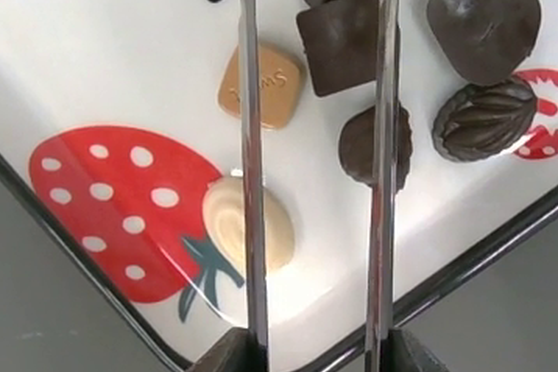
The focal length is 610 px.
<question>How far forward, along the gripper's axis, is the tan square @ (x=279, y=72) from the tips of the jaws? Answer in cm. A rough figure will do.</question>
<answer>10 centimetres</answer>
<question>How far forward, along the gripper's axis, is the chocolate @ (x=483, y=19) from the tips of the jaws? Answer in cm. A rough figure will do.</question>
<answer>9 centimetres</answer>
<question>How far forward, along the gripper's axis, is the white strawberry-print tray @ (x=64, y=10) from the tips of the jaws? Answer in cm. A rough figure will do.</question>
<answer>12 centimetres</answer>
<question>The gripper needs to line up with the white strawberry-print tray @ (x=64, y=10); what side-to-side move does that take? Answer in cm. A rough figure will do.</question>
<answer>9 centimetres to the left</answer>
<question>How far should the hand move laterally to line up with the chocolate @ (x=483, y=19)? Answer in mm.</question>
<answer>49 millimetres to the right</answer>
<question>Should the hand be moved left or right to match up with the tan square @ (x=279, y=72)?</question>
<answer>Left</answer>
